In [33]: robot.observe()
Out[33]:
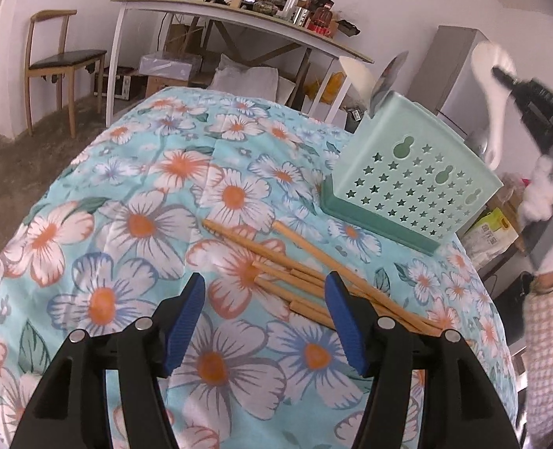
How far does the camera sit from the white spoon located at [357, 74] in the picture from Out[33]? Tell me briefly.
It's roughly 18.5 cm from the lens.

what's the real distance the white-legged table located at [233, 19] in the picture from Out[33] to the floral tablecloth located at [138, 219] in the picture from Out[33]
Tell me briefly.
Roughly 98.4 cm in a straight line.

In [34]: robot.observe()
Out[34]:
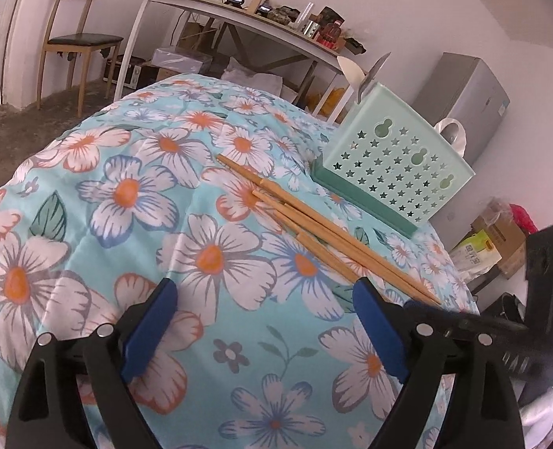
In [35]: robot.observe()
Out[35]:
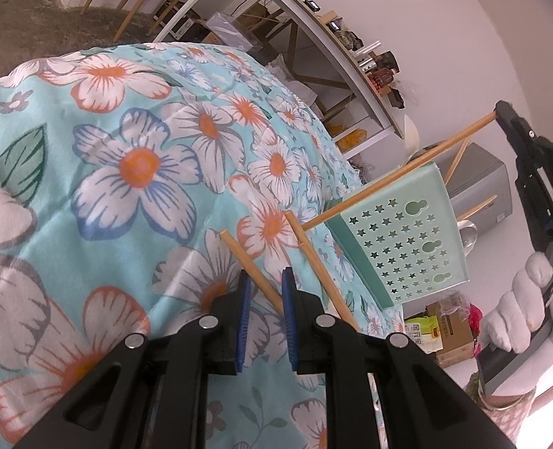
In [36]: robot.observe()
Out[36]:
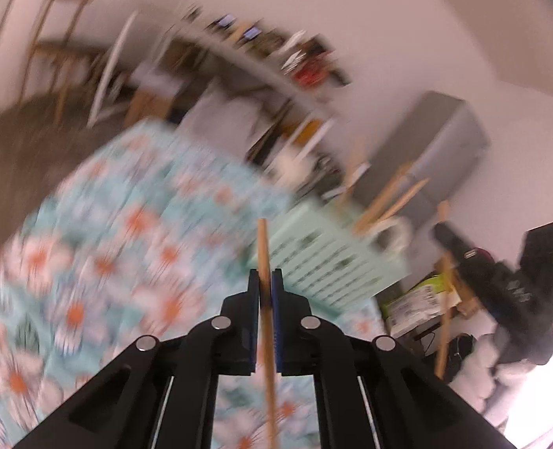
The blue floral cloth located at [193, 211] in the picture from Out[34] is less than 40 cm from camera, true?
yes

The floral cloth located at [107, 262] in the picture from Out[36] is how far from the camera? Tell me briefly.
Roughly 17.9 cm from the viewpoint.

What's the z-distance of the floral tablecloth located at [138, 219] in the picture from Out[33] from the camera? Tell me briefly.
Around 13.1 cm.

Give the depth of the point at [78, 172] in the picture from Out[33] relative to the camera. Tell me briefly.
Roughly 15.6 cm from the viewpoint.

